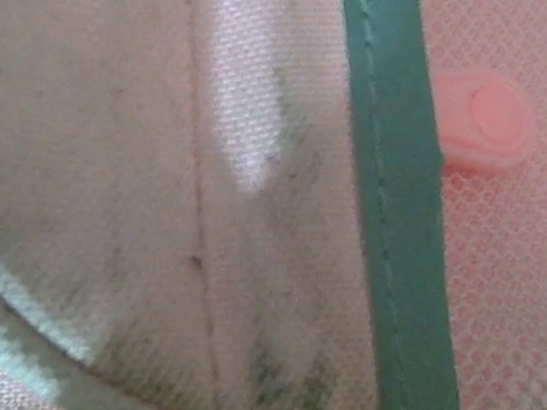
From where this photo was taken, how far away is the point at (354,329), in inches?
It's about 2.8 in away.
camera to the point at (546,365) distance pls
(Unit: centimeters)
It's roughly 7.4 cm from the lens.
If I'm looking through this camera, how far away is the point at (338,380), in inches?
Its depth is about 2.7 in.
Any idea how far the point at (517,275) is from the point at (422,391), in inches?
About 0.9 in, straight-line.
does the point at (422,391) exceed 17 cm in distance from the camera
nope
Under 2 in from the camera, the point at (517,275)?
nope
